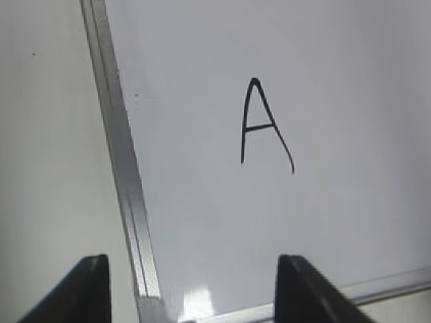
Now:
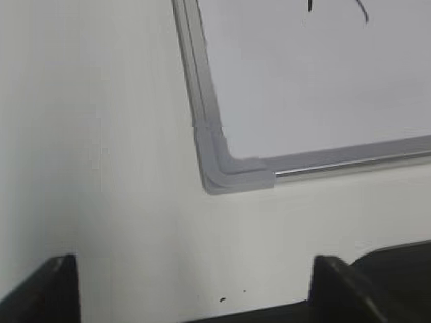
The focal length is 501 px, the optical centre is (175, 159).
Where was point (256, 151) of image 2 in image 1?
[193, 314]
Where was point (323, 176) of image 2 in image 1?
out of view
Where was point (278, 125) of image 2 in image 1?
[212, 286]
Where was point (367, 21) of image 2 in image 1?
[294, 173]
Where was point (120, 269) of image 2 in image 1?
out of view
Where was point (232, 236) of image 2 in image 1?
out of view
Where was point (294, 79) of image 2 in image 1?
[227, 237]
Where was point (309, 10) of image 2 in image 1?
[242, 161]
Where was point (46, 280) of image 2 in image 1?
on the gripper
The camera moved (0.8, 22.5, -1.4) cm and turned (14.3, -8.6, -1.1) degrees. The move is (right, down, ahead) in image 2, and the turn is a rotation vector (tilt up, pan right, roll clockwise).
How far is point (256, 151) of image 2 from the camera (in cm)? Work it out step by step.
Same point in image 1: (193, 314)
Lens distortion: small
With the camera's turn undone = (193, 314) rotated by (-14.3, 8.6, 1.1) degrees = (272, 472)
Disparity in y = 472 - 151 = 321 px
Pixels from centre = 472 - 159 = 313 px
Depth = (focal length · move down - pixels from centre · move ahead) / disparity = (501 · 22.5 - 313 · (-1.4)) / 321 = (11272.5 - (-438.2)) / 321 = 11710.7 / 321 = 36.5 cm
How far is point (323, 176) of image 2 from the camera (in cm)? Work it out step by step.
Same point in image 1: out of view, so can't triangulate
Depth ≈ 36.4 cm
